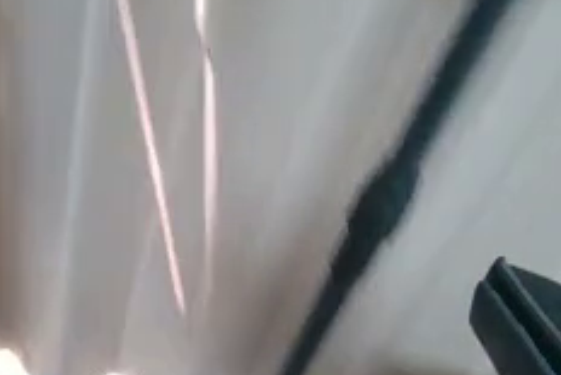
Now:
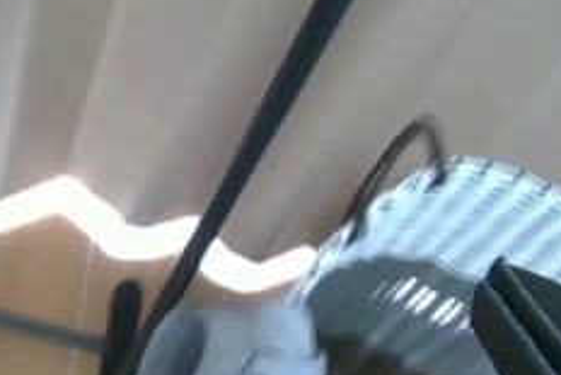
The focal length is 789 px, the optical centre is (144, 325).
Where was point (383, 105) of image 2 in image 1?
[391, 316]
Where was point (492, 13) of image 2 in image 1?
[476, 247]
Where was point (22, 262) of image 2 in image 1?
out of view
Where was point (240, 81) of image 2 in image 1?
[258, 308]
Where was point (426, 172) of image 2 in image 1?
out of view
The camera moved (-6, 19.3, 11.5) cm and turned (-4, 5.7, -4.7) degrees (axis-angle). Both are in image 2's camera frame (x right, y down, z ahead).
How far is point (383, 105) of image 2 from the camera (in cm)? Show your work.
Same point in image 1: (391, 316)
Lens distortion: small
Without the rotation = (391, 316) rotated by (4, -5.7, 4.7) degrees = (310, 278)
Disparity in y = 278 - 105 = 173 px
Pixels from centre = 278 - 325 = -47 px
Depth = (focal length * move down - pixels from centre * move ahead) / disparity = (789 * 19.3 - (-47) * 11.5) / 173 = (15227.7 - (-540.5)) / 173 = 15768.2 / 173 = 91.1 cm
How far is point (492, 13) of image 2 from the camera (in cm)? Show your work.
Same point in image 1: (476, 247)
Lens distortion: small
Without the rotation = (476, 247) rotated by (4, -5.7, 4.7) degrees = (397, 218)
Disparity in y = 218 - 13 = 205 px
Pixels from centre = 218 - 325 = -107 px
Depth = (focal length * move down - pixels from centre * move ahead) / disparity = (789 * 19.3 - (-107) * 11.5) / 205 = (15227.7 - (-1230.5)) / 205 = 16458.2 / 205 = 80.3 cm
